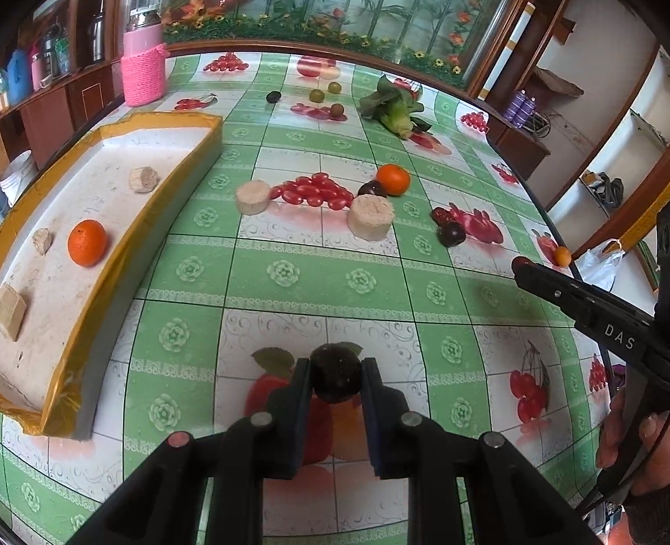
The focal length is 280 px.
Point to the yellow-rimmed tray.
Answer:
(93,296)

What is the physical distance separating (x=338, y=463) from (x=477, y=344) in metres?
0.145

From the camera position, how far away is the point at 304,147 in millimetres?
294

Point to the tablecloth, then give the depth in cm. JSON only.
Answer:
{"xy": [321, 282], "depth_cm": 19.5}

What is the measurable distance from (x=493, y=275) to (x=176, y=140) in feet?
1.214

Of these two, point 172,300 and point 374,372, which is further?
point 172,300

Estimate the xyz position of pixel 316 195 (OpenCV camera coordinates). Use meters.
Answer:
(-0.017, -0.072, 0.248)

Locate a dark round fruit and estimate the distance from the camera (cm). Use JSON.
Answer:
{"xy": [335, 377], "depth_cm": 10.4}

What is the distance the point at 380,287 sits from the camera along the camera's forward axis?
206 millimetres

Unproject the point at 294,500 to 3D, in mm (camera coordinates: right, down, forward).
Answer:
(-22, 122, 109)

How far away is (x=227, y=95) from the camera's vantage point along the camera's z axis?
357mm

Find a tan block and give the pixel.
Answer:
(7, 312)

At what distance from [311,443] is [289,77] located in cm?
58.1

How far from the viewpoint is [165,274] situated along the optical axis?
166 millimetres

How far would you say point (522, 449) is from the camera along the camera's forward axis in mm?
152

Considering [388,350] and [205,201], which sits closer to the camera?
[388,350]

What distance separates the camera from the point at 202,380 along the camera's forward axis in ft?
0.442

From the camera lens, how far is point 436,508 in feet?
0.124

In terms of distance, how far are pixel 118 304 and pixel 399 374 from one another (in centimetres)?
18.4

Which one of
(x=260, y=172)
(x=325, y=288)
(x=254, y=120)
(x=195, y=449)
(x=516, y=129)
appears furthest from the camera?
(x=516, y=129)

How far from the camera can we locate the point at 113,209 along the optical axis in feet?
0.602
